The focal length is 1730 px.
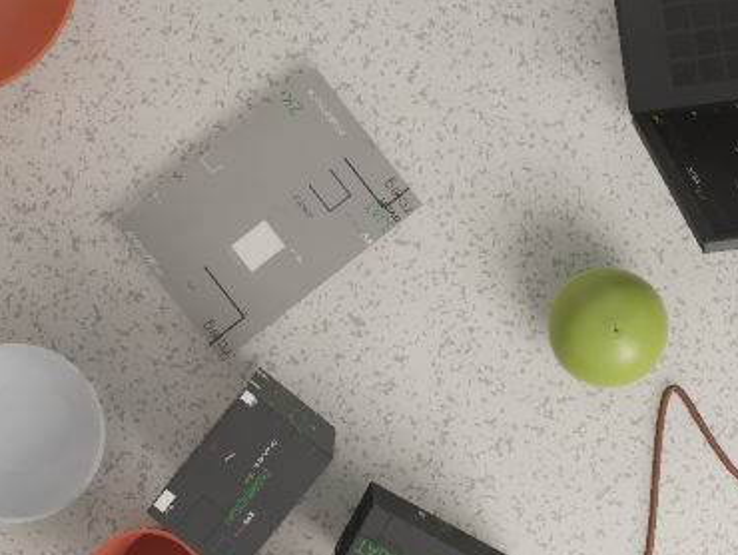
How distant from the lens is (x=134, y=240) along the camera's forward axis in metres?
1.16

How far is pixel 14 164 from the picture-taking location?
1170 millimetres

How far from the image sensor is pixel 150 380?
3.853ft

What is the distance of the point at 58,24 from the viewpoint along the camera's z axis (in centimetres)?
112.4

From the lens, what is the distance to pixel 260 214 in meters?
1.16

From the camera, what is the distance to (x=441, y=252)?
1.18m

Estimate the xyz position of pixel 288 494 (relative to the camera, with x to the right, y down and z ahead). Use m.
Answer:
(-0.047, 0.126, 1.014)

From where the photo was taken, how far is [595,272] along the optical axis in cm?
112.7

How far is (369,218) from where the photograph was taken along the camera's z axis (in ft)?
3.82

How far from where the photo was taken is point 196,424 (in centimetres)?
117.6
